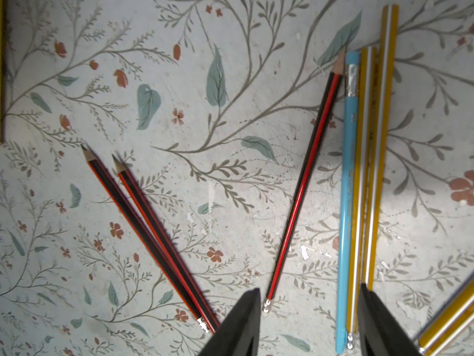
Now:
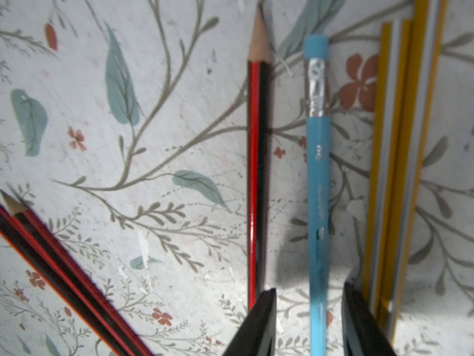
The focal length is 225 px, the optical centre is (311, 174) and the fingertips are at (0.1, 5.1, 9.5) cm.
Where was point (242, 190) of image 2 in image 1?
[287, 148]
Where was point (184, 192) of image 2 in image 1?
[248, 151]
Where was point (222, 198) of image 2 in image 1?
[273, 154]
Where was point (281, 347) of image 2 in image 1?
[305, 272]
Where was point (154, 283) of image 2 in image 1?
[214, 225]
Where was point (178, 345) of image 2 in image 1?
[224, 280]
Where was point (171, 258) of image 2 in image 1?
[231, 202]
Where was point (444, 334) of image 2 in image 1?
[419, 248]
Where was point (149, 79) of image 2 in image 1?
[236, 77]
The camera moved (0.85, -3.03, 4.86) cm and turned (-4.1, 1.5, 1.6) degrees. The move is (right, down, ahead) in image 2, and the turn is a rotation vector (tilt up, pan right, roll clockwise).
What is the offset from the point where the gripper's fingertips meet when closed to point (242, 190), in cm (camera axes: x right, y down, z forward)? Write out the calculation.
Same point in image 1: (287, 148)
Lens distortion: small
Corrected for the turn = (287, 148) rotated by (4.1, -1.5, -1.6) degrees = (280, 132)
Parallax in y = 132 - 190 = -58 px
Pixels from centre = 132 - 174 = -42 px
Depth = (focal length * move down - pixels from centre * move ahead) / parallax = (225 * (-3.03) - (-42) * 4.86) / (-58) = (-681.75 - (-204.12)) / (-58) = -477.63 / (-58) = 8.2 cm
Right of the camera = (x - centre x) * depth / focal length = (242 - 311) * 8.2 / 225 = -2.5 cm
Down from the camera = (y - centre y) * depth / focal length = (190 - 174) * 8.2 / 225 = 0.6 cm
From the fingertips = (right, down, depth) - fingertips = (-2.5, 0.6, 8.2) - (0.1, 5.1, 9.5) = (-2.6, -4.5, -1.3) cm
Between the fingers? no
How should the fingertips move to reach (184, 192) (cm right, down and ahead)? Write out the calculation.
Same point in image 1: (248, 151)
Lens distortion: small
Corrected for the turn = (248, 151) rotated by (4.1, -1.5, -1.6) degrees = (240, 136)
Parallax in x = 240 - 184 = 56 px
Pixels from centre = 240 - 311 = -71 px
Depth = (focal length * move right - pixels from centre * move ahead) / parallax = (225 * 0.85 - (-71) * 4.86) / 56 = (191.25 - (-345.06)) / 56 = 536.31 / 56 = 9.6 cm
Right of the camera = (x - centre x) * depth / focal length = (184 - 311) * 9.6 / 225 = -5.4 cm
Down from the camera = (y - centre y) * depth / focal length = (192 - 174) * 9.6 / 225 = 0.8 cm
From the fingertips = (right, down, depth) - fingertips = (-5.4, 0.8, 9.6) - (0.1, 5.1, 9.5) = (-5.5, -4.3, 0.1) cm
Between the fingers? no
